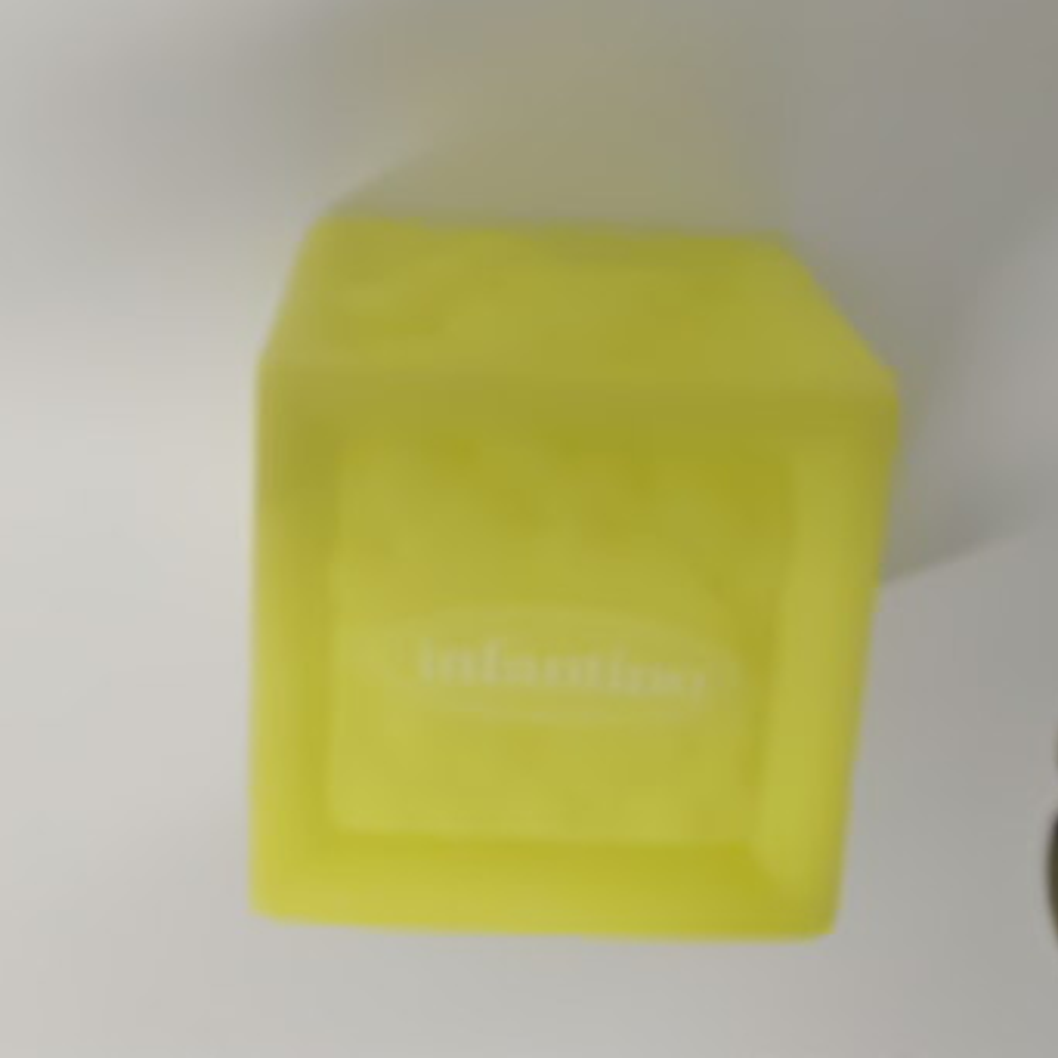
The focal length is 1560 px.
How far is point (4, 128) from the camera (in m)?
0.18
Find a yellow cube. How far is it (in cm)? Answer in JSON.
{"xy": [573, 462], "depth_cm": 13.6}
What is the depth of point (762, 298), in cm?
16.2
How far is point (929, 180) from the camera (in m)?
0.18
